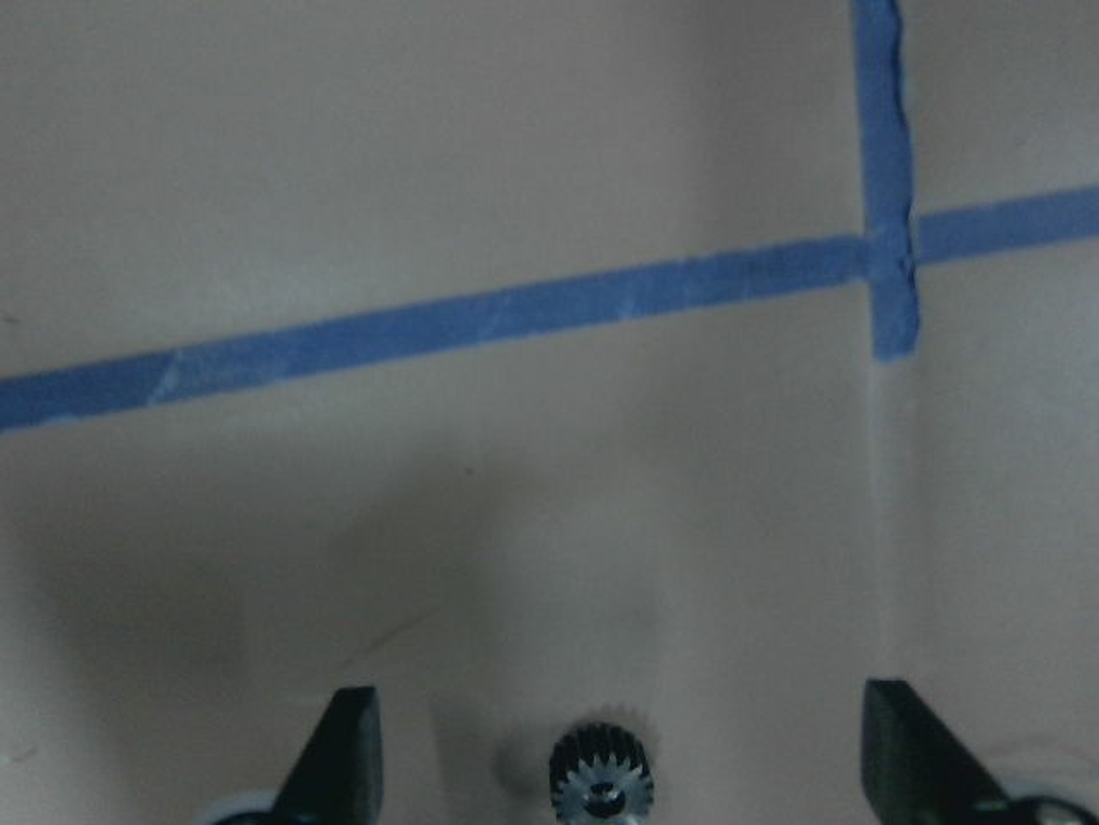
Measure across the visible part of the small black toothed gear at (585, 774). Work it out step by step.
Physical size ~ 2.2 cm
Opposite edges: (550, 774), (649, 774)
Apparent size = 649 - 550 = 99 px
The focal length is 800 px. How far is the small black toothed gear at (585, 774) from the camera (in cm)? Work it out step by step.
Depth = focal length * physical size / apparent size = 800 * 2.2 / 99 = 17.8 cm
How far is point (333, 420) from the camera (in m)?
0.16
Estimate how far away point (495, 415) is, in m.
0.16
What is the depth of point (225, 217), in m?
0.14
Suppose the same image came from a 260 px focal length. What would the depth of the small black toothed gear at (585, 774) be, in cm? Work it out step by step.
Depth = focal length * physical size / apparent size = 260 * 2.2 / 99 = 5.8 cm
